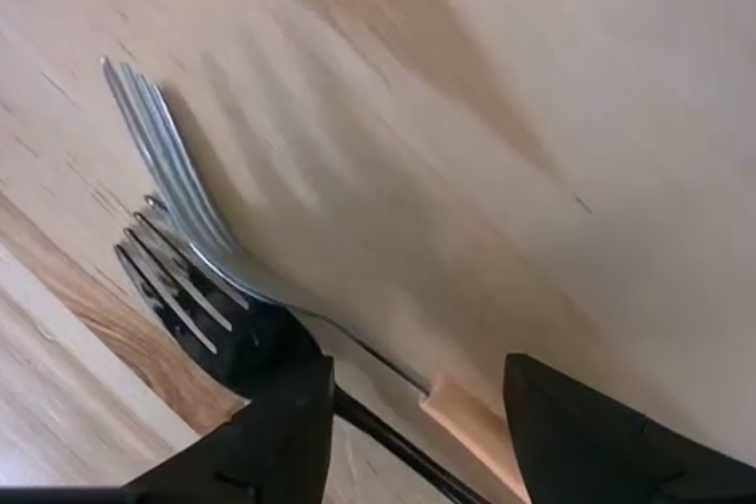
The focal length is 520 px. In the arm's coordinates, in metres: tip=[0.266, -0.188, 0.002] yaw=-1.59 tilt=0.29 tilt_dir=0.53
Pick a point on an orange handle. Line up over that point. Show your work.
Orange handle: at (454, 406)
Going straight down, the gripper lands at: (429, 361)
Offset right in the picture ≈ 0.006 m
Offset up in the picture ≈ -0.011 m
Picture right, in the arm's axes = (cos(yaw), sin(yaw)) = (cos(-1.59), sin(-1.59)) = (-0.019, -1.000)
Picture up, in the arm's axes = (-sin(yaw), cos(yaw)) = (1.000, -0.019)
Move = offset right × picture right + offset up × picture up = 0.006 × (-0.019, -1.000) + (-0.011) × (1.000, -0.019) = (-0.011, -0.006) m
New position = tip + move = (0.266, -0.188) + (-0.011, -0.006) = (0.255, -0.194) m
Distance to move = √((-0.011)² + (-0.006)²) = 0.013 m
Lined up already (within 0.02 m)? 0.013 < 0.02, so yes
